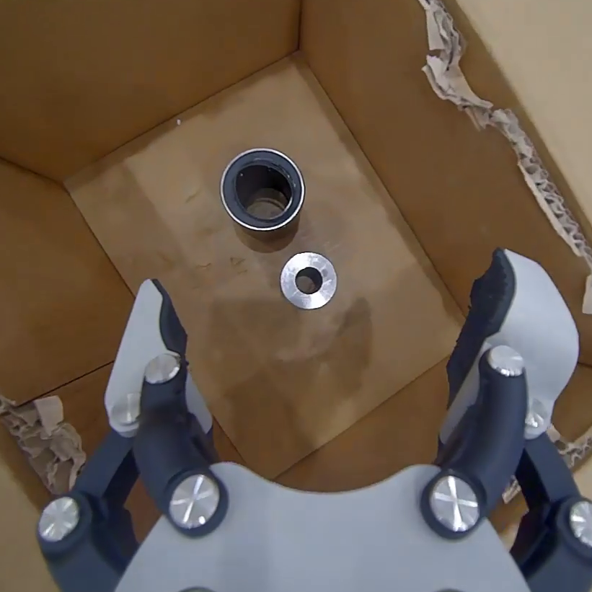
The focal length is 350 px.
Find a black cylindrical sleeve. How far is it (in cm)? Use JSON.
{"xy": [262, 189], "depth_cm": 24.0}
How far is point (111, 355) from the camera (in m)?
0.190
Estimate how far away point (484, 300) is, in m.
0.096
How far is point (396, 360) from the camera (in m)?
0.284
